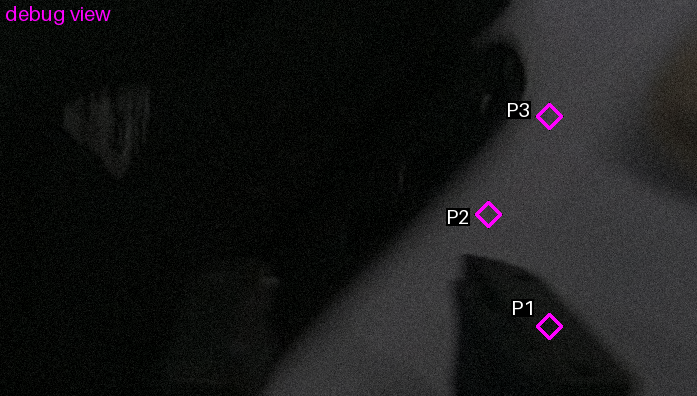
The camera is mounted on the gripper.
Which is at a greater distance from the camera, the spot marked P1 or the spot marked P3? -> the spot marked P3
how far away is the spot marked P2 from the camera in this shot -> 14.9 cm
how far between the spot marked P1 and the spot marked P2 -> 6.9 cm
